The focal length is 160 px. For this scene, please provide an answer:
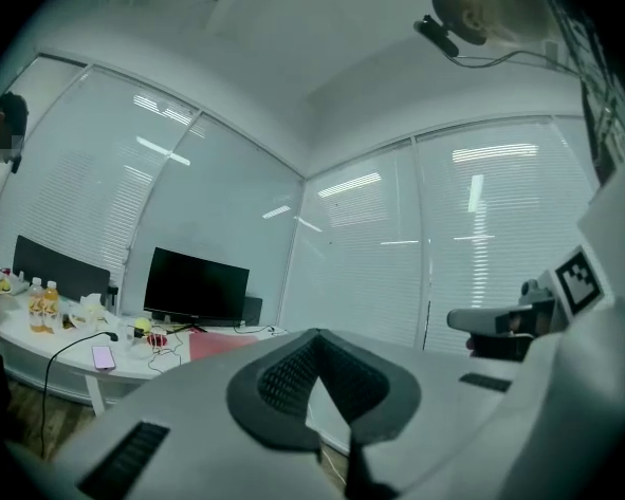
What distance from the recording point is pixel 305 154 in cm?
185.1

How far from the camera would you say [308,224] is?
156.3 cm

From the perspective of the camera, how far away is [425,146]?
0.940 meters

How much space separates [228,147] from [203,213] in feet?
2.136

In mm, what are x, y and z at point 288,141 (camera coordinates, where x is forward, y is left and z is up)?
(1671, 288, 1292)

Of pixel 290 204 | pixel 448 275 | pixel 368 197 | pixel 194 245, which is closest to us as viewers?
pixel 448 275

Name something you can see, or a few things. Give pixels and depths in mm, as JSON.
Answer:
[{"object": "dark monitor", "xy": [197, 288], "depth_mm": 853}]

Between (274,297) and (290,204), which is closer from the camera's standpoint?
(274,297)

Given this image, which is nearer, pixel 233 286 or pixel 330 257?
pixel 233 286

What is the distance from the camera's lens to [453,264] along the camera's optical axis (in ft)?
2.259

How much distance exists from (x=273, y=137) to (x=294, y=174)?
47.7 centimetres

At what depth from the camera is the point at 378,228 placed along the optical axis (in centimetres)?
105.3

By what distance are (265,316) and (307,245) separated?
0.760 metres

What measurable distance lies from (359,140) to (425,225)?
117.4 cm

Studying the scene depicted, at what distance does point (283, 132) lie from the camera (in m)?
1.624

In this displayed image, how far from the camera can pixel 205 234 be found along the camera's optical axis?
3.469 ft

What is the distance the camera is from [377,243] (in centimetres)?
102.8

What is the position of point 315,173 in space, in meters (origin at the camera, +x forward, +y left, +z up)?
(1.707, -0.035, 0.863)
